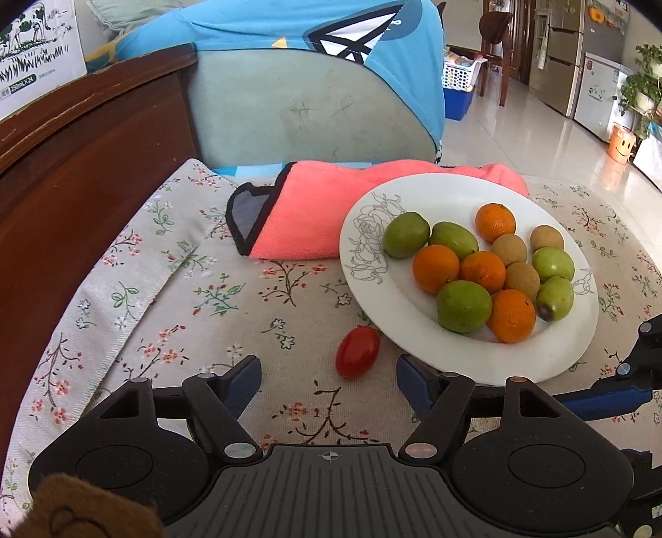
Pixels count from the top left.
Q: The dark wooden headboard at column 83, row 157 from the red cherry tomato at column 358, row 352, distance?
A. 18 centimeters
B. 25 centimeters
A: B
Q: The pink cloth mitt at column 315, row 215 from the white plate at column 364, row 265, distance?
A. 7 centimeters
B. 12 centimeters
A: A
Q: Tell me how wide the red cherry tomato is.
A. 4 centimeters
B. 7 centimeters
C. 2 centimeters
A: C
Q: What's the end-to-end length of the red cherry tomato?
A. 5 centimeters
B. 8 centimeters
C. 3 centimeters
D. 2 centimeters
A: C
